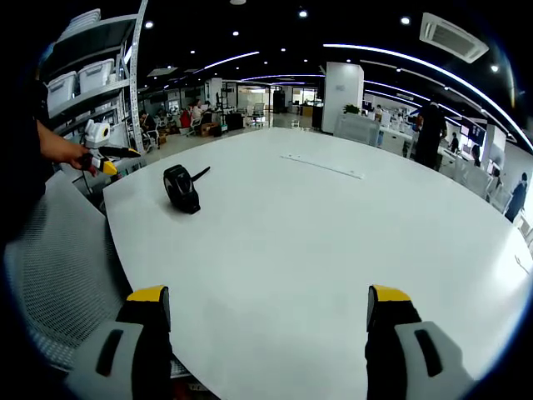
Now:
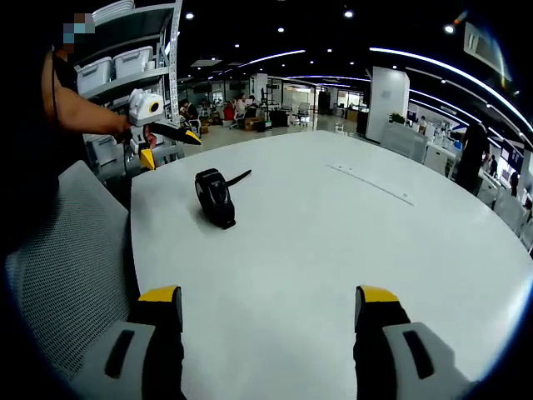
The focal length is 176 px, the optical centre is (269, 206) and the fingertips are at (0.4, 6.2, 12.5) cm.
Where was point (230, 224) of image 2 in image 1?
[196, 208]
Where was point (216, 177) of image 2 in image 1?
[181, 170]
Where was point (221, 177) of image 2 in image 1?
[185, 171]
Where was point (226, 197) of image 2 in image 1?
[191, 187]
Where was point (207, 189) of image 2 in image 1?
[175, 182]
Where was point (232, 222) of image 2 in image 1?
[198, 207]
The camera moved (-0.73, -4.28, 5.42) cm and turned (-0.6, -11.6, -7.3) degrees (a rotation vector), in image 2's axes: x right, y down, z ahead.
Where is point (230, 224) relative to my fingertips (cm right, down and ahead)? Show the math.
Match in image 1: (196, 208)
Lens distortion: small
With the camera's turn undone = (196, 208) rotated by (0.6, 11.6, 7.3) degrees = (235, 200)
Shift in y = 200 - 224 = -24 px
Pixels from centre = 200 - 206 = -6 px
Depth = (focal length * move down - pixels from centre * move ahead) / shift = (176 * (-4.28) - (-6) * 5.42) / (-24) = (-753.28 - (-32.52)) / (-24) = -720.76 / (-24) = 30.0 cm
Right of the camera = (x - centre x) * depth / focal length = (230 - 269) * 30.0 / 176 = -6.6 cm
Down from the camera = (y - centre y) * depth / focal length = (224 - 206) * 30.0 / 176 = 3.1 cm
Offset = (right, down, depth) - fingertips = (-6.6, 3.1, 30.0) - (0.4, 6.2, 12.5) = (-7.0, -3.1, 17.5) cm
Is that point where the fingertips would close? no
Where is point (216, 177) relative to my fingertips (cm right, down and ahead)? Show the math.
Match in image 1: (181, 170)
Lens distortion: too large to triangulate
Depth ~ 28.8 cm
Right of the camera ~ -9.1 cm
Down from the camera ~ -5.0 cm
Offset = (right, down, depth) - fingertips = (-9.1, -5.0, 28.8) - (0.4, 6.2, 12.5) = (-9.5, -11.2, 16.3) cm
Is that point where the fingertips would close? no
